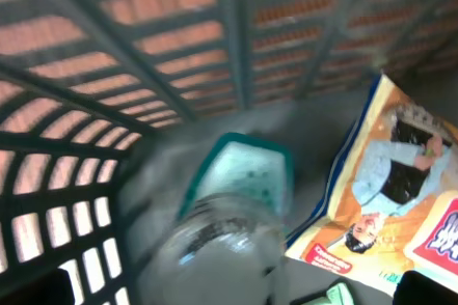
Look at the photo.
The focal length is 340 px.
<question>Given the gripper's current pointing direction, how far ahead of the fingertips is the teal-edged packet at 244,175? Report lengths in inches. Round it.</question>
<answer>Roughly 1 inch.</answer>
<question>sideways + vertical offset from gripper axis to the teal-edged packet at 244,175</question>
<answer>Shift 0.5 cm to the right and 2.2 cm up.</answer>
